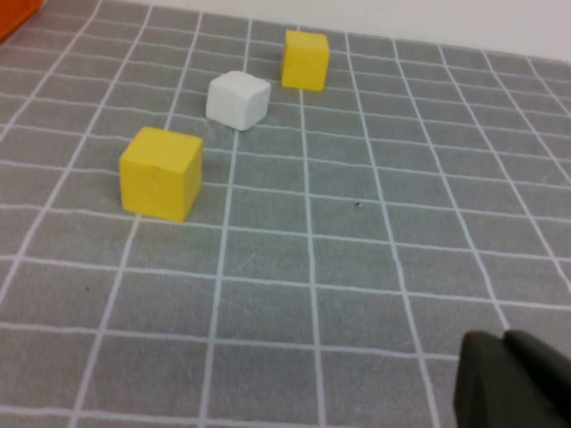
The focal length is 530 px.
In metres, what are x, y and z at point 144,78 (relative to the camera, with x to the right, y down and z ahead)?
(-0.101, -0.108, 0.412)

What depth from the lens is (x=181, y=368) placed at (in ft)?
0.747

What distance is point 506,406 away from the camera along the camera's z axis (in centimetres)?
8.4

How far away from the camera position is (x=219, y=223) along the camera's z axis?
0.298m

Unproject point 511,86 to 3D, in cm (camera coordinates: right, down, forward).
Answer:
(22.2, -12.7, 51.4)

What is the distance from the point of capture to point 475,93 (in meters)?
0.489

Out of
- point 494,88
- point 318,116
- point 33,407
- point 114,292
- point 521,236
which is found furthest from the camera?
point 494,88

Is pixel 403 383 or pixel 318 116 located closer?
pixel 403 383

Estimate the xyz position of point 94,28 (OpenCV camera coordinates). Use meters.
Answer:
(-0.158, -0.164, 0.465)

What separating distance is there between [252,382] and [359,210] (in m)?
0.140

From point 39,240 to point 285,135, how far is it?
18.1cm

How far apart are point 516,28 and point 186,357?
1.673ft

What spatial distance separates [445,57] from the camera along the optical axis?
1.786ft

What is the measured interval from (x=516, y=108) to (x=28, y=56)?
406mm

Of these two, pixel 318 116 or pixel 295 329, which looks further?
pixel 318 116

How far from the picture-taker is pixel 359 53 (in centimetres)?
51.5

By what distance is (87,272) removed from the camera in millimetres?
257

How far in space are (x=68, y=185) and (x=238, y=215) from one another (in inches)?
3.77

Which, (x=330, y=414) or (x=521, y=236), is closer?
(x=330, y=414)

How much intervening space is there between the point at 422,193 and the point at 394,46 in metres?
0.245

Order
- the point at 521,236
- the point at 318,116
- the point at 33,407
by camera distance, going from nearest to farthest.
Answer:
the point at 33,407
the point at 521,236
the point at 318,116

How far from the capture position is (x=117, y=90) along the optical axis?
1.284 feet

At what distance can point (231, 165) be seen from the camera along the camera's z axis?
342mm
